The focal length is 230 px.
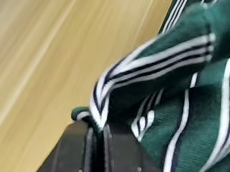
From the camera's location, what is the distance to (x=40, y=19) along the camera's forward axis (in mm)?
354

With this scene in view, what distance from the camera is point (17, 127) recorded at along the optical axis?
9.26 inches

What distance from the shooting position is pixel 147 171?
0.062 meters

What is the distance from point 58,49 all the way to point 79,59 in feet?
0.151

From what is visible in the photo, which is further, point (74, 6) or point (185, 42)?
point (74, 6)

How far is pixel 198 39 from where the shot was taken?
0.084 m

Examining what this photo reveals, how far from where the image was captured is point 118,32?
0.254m

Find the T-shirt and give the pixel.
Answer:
[229, 127]

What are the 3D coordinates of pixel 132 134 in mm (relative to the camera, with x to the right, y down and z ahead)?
(6, 16, 74)

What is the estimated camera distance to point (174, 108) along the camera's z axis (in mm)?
111

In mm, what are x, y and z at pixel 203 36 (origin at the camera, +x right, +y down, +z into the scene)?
(30, -17, 84)

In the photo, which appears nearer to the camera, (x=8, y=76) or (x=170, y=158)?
(x=170, y=158)

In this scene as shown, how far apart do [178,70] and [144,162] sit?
0.130 feet

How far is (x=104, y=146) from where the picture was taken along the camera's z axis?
0.234 ft

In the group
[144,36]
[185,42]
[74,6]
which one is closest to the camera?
[185,42]

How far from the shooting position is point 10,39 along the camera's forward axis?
36.4 cm

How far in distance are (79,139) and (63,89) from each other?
0.173 metres
